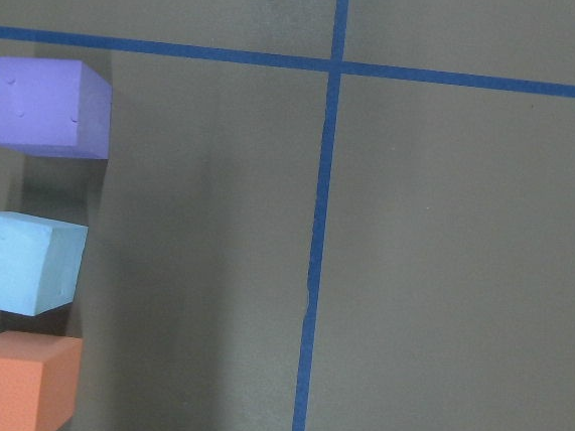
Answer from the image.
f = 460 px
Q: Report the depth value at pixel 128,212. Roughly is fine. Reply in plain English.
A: Depth: 37 cm.
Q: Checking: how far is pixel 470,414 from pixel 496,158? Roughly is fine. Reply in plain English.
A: Best guess: 21 cm.
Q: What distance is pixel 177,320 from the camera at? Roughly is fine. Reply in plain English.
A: About 37 cm.
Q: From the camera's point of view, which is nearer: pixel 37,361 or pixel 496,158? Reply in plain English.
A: Pixel 37,361 is nearer.
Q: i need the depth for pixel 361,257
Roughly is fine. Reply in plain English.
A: 38 cm or so.
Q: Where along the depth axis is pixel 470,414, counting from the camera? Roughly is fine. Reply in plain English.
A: Roughly 38 cm.
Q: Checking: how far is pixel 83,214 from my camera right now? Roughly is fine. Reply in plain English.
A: I'd say 37 cm.
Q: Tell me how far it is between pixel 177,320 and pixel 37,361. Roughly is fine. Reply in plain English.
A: About 10 cm.
